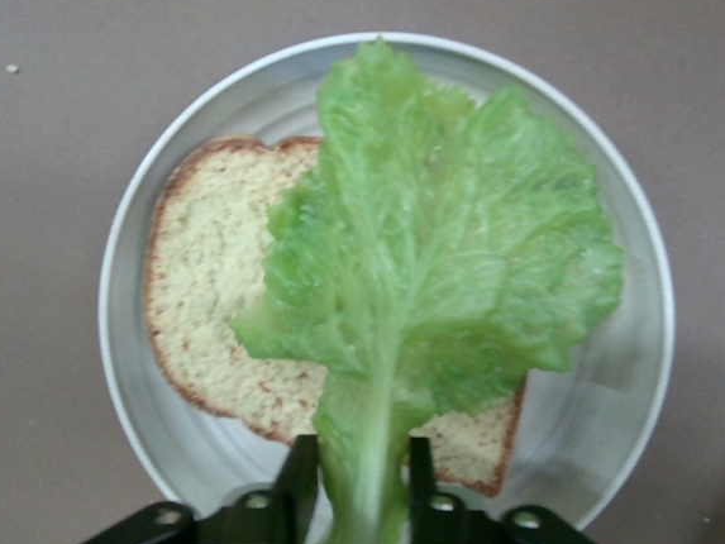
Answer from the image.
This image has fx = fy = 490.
### In which direction and by how much should the end effector translate sideways to align with the green lettuce leaf?
23 millimetres to the right

### In the gripper's frame of reference, is the green lettuce leaf up or down from the jaws' axis, and how much?
70 millimetres up

